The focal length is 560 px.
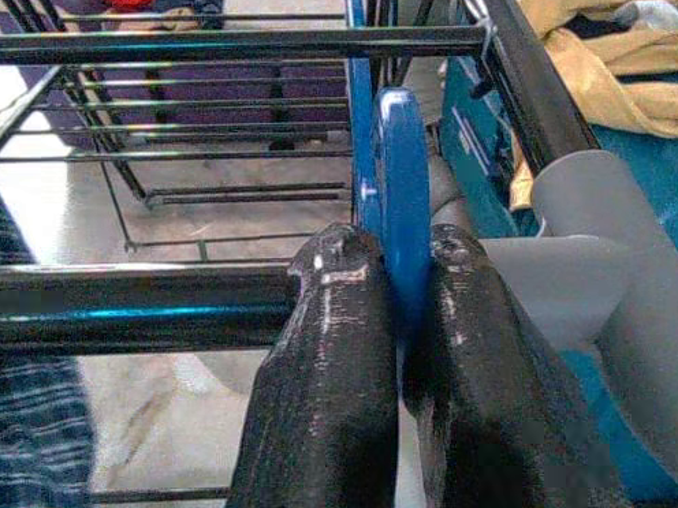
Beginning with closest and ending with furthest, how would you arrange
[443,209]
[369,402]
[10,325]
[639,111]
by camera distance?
[369,402]
[10,325]
[639,111]
[443,209]

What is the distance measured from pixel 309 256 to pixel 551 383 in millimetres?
38

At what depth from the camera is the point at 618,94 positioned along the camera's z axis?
1.368 ft

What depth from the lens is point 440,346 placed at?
6.7 centimetres

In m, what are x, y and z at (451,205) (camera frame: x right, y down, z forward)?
(0.167, -0.072, 0.808)

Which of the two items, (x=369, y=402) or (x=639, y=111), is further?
(x=639, y=111)

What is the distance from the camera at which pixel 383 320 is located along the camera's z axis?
6.9 cm

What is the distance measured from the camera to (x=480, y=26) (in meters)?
0.311

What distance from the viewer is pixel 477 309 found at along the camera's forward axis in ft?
0.227

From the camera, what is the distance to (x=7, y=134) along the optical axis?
675 millimetres

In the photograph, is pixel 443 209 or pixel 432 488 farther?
pixel 443 209

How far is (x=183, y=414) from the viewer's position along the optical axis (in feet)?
3.116

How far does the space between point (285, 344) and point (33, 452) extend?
27.4 cm

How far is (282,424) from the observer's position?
0.059 m

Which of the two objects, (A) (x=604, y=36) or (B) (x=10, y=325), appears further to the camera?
(A) (x=604, y=36)

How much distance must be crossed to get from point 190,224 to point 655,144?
1045mm

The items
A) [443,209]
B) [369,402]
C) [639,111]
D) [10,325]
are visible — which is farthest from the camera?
[443,209]

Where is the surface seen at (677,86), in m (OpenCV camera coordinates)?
(0.261, -0.129, 0.411)

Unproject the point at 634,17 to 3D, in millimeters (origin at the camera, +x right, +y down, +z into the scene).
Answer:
(271, -217, 485)

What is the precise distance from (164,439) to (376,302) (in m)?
0.941

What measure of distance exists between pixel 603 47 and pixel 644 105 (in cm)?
8.0

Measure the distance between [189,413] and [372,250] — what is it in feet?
3.104

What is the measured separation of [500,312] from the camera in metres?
0.070
